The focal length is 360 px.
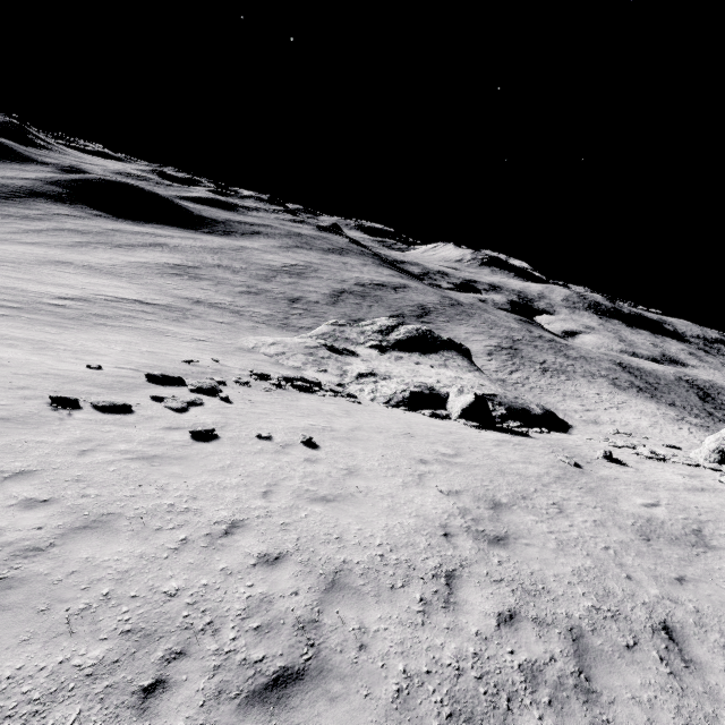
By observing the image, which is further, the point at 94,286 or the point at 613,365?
the point at 613,365

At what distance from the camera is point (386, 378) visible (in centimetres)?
2858

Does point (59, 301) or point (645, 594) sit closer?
point (645, 594)

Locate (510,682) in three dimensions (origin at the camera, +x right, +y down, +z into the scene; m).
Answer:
(2.07, 4.48, 5.08)

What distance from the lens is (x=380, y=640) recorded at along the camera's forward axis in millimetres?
5199

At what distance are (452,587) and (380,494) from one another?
300 centimetres

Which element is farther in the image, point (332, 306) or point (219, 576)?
point (332, 306)

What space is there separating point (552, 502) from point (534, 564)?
12.6 feet

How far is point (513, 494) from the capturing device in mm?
10984

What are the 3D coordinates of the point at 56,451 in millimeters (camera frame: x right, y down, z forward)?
(-6607, 1917, 7816)

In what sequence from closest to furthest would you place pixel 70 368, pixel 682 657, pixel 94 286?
pixel 682 657 → pixel 70 368 → pixel 94 286

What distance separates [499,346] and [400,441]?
58.8m

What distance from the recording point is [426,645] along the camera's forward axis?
530 centimetres

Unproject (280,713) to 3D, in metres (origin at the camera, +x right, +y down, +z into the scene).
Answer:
(-0.92, 3.94, 4.07)

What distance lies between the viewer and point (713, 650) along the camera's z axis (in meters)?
6.48

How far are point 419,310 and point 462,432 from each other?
63005 millimetres

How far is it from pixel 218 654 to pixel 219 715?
0.66 meters

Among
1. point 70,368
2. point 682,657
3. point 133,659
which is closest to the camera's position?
point 133,659

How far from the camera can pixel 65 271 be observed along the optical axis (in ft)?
137

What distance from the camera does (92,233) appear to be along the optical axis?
79.6m

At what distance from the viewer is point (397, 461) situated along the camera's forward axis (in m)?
11.6

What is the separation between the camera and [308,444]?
11.4 meters

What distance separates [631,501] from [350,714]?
1224 centimetres
